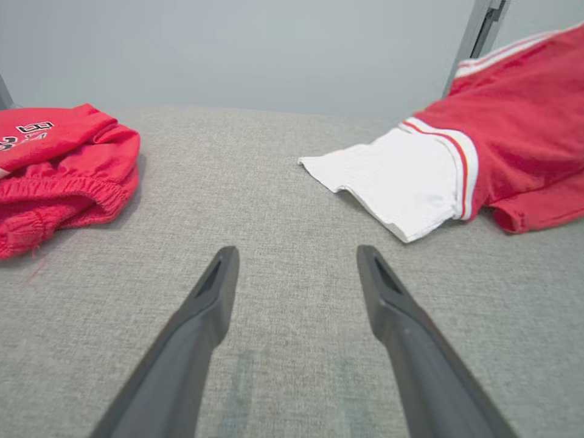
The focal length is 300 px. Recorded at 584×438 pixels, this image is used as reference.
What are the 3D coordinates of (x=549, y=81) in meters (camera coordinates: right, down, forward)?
(0.193, -0.104, 0.212)

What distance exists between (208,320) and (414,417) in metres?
0.054

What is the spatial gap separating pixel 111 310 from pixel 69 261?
0.165 feet

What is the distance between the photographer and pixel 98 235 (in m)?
0.197

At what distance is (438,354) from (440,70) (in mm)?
703

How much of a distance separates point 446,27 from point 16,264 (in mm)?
721

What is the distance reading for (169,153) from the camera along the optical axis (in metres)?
0.282

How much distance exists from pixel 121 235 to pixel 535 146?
295 millimetres

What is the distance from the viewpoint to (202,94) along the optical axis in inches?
26.43

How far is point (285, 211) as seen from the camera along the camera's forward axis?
219 millimetres

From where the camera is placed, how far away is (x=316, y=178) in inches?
9.96

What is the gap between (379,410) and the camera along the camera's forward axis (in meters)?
0.127

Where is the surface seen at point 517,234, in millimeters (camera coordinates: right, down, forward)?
(168, 11, 210)

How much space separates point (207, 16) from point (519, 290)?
66.5 cm

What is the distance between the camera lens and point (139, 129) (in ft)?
1.077

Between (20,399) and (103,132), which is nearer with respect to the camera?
(20,399)

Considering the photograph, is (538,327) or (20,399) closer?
(20,399)

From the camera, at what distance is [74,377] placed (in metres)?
0.135

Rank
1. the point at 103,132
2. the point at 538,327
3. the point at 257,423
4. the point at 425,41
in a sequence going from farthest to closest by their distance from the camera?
1. the point at 425,41
2. the point at 103,132
3. the point at 538,327
4. the point at 257,423

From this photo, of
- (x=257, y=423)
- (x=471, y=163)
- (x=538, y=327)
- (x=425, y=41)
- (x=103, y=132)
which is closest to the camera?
(x=257, y=423)

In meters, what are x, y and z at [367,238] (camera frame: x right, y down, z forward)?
(0.052, 0.013, 0.201)

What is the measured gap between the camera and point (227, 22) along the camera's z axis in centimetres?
58.5

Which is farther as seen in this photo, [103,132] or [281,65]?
[281,65]
